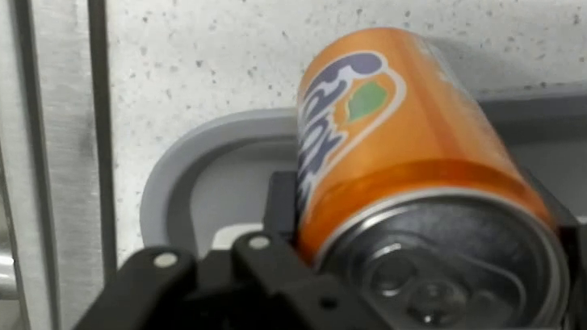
Depth estimate for pixel x=489, y=54, please. In mm, please. Just the number.
239
Depth estimate for pixel x=211, y=194, please. In mm, please. Just the number.
270
Depth estimate for pixel x=43, y=162, please. In mm, please. Just the number.
263
Depth estimate for pixel x=252, y=261, please. In mm, please. Just the number.
118
Depth estimate for pixel x=123, y=122, please. In mm, please. Just the number.
255
Depth estimate for pixel x=48, y=160, please. In mm, please. Just the number.
260
Distance from pixel x=252, y=261 to pixel x=245, y=39 in mm? Just the number.
138
